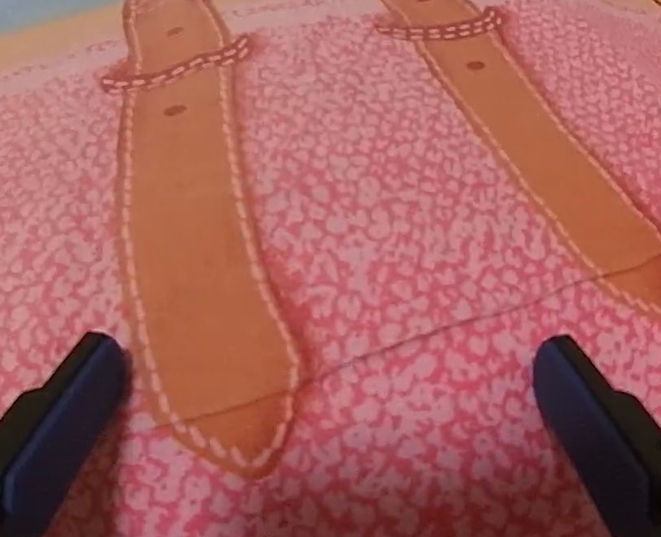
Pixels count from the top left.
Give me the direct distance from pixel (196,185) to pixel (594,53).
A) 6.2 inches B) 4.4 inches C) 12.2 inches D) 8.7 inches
D
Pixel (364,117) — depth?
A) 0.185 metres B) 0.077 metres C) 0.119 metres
A
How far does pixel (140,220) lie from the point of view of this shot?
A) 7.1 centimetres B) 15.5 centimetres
B
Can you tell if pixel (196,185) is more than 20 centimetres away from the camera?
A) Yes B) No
B
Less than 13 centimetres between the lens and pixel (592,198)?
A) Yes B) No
B
